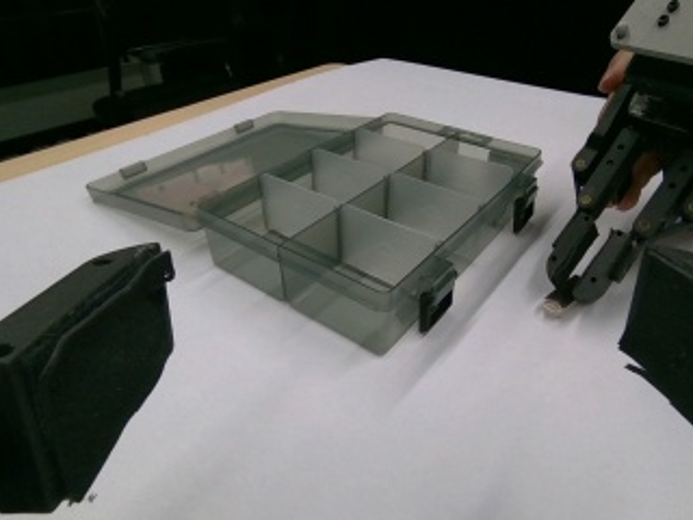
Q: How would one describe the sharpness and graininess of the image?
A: Slightly soft and grainy
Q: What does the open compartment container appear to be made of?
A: Translucent grey plastic
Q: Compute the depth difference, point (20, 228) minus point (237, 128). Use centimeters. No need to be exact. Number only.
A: -12
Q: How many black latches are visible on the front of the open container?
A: Two latches
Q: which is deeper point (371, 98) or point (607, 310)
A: point (371, 98)
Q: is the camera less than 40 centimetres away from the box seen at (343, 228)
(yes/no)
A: yes
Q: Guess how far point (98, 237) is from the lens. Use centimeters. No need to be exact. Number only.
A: 32
